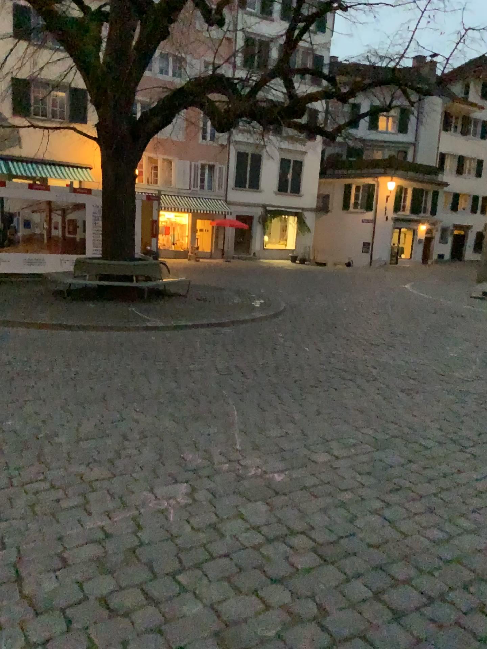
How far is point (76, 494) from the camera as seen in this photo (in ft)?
9.25

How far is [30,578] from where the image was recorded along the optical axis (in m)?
2.08

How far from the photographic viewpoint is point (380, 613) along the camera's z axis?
2016 mm

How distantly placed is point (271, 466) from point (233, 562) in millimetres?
1064

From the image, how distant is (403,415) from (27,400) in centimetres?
306

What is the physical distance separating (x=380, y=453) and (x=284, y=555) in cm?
147

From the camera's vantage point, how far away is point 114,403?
4.37m

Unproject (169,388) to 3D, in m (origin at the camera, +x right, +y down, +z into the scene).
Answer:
(-0.66, 0.64, 4.86)

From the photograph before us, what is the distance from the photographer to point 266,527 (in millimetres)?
2574

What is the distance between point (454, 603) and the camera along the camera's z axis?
2.09m

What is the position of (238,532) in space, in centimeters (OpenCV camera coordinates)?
(-2, 101, 252)

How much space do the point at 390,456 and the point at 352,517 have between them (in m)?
0.95

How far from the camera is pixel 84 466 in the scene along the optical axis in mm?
3176

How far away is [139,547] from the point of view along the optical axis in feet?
7.68

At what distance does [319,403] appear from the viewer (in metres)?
4.66

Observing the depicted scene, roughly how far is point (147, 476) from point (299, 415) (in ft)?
5.23

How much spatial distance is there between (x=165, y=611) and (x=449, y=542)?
140cm

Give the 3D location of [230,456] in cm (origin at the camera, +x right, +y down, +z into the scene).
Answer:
(-7, 89, 343)
